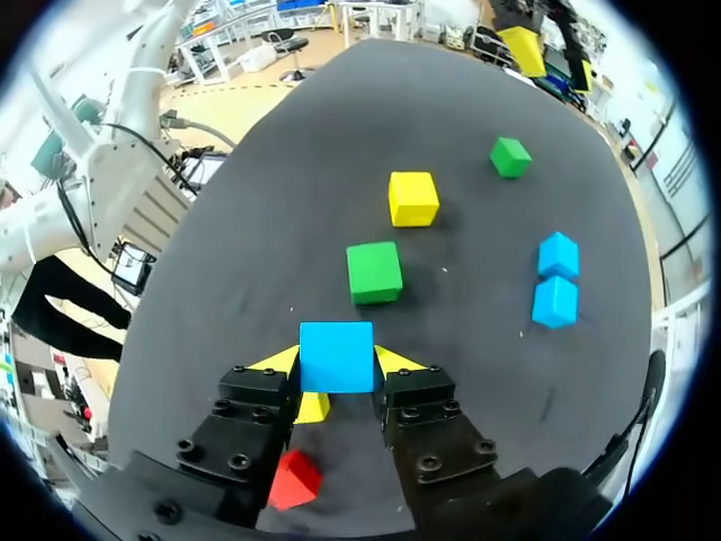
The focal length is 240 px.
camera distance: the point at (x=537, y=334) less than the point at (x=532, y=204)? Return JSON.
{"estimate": true}

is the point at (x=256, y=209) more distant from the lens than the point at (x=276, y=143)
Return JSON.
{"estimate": false}

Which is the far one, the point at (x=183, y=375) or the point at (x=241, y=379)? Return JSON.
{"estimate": "point at (x=183, y=375)"}

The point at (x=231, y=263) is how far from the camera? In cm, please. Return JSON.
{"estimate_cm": 17.6}

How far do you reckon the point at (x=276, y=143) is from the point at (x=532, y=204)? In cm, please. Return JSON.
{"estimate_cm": 27.3}

